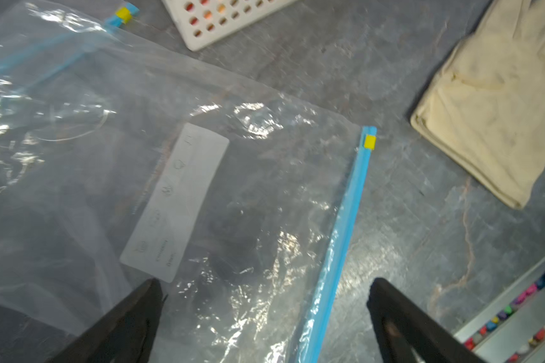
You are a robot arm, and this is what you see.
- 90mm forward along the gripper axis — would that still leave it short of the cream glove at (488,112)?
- Yes
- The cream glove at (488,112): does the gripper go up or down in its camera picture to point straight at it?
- Go up.
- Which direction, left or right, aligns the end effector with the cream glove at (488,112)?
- Right, no doubt.
